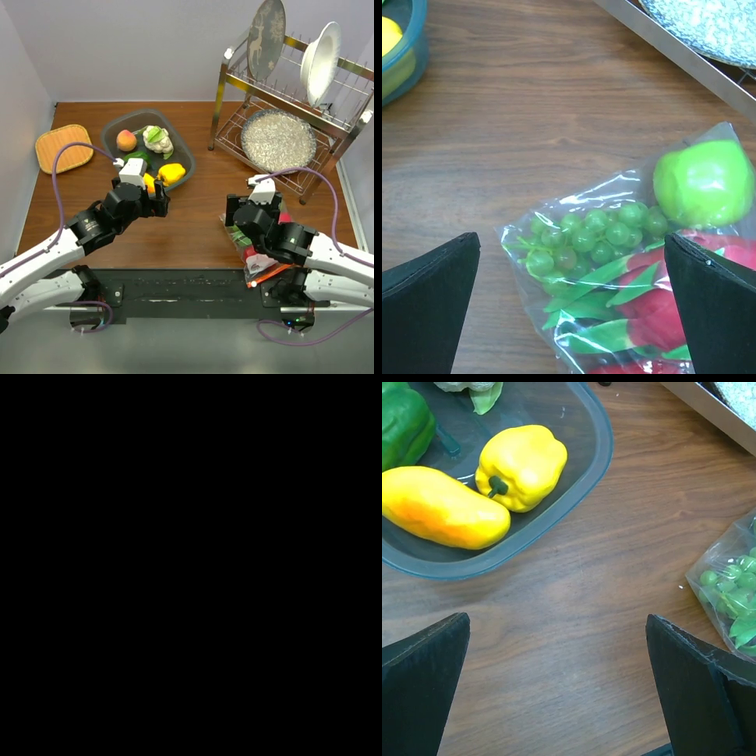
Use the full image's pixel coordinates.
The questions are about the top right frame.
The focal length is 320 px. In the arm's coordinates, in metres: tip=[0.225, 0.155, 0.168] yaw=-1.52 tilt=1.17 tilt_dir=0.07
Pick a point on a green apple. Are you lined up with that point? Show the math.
Green apple: pixel (704, 181)
Where the gripper would land if lowered straight down: (576, 263)
Error right in the picture ≈ 0.096 m
Error up in the picture ≈ 0.056 m
Picture right, in the arm's axes = (cos(yaw), sin(yaw)) = (cos(-1.52), sin(-1.52)) = (0.051, -0.999)
Picture up, in the arm's axes = (-sin(yaw), cos(yaw)) = (0.999, 0.051)
Move = error right × picture right + error up × picture up = 0.096 × (0.051, -0.999) + 0.056 × (0.999, 0.051) = (0.061, -0.093) m
Goal = tip + move = (0.225, 0.155) + (0.061, -0.093) = (0.286, 0.062) m
Length of the move = √(0.061² + (-0.093)²) = 0.111 m
Lined up (within 0.02 m)? 0.111 ≥ 0.02, so no
